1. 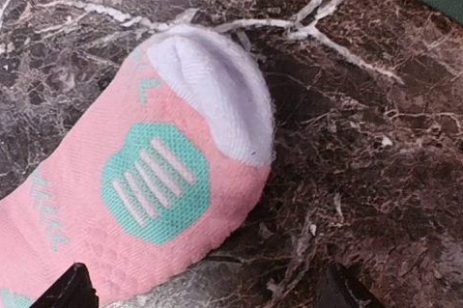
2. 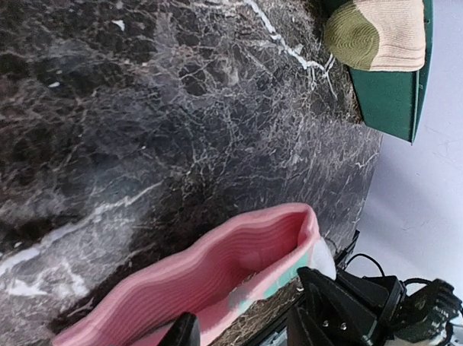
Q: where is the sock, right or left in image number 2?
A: right
